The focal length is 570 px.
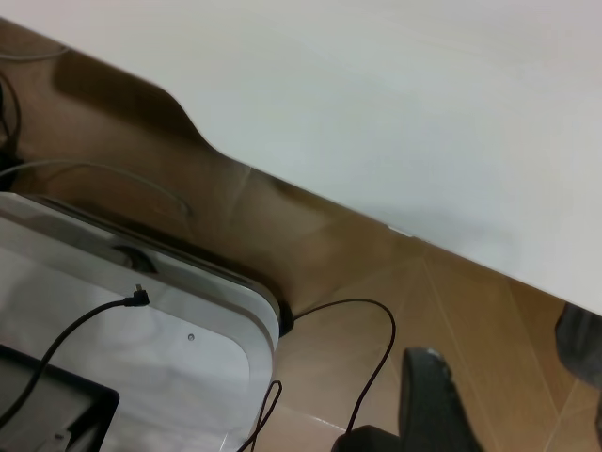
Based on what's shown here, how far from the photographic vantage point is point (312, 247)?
104.7 cm

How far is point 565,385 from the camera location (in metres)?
1.069

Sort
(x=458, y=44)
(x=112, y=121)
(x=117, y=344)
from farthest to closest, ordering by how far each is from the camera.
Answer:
(x=112, y=121) > (x=117, y=344) > (x=458, y=44)

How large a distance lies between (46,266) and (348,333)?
547mm

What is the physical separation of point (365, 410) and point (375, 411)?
1.9 cm

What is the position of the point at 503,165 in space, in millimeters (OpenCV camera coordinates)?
(138, -44, 382)

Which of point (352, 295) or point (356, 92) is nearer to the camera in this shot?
point (356, 92)

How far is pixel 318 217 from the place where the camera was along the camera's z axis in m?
1.042

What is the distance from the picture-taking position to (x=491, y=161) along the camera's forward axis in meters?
0.382

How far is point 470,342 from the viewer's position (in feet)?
3.485

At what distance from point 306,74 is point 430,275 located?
2.406 ft

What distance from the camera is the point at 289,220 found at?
1043 mm

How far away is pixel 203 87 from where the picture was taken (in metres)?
0.383

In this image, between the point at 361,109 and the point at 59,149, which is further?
the point at 59,149

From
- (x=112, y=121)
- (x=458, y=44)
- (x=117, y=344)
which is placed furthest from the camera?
(x=112, y=121)

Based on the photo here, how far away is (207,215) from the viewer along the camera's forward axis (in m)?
1.044

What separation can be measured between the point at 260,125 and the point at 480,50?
15.2 cm

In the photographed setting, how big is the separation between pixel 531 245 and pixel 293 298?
69.9 centimetres

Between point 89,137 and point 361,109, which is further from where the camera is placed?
point 89,137

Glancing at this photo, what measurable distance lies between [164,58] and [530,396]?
3.175 ft

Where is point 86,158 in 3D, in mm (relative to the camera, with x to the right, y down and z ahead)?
(-379, -130, 1039)

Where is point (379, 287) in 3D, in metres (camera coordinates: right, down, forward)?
(0.154, 0.105, 1.053)

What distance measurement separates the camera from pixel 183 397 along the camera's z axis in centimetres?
75.4
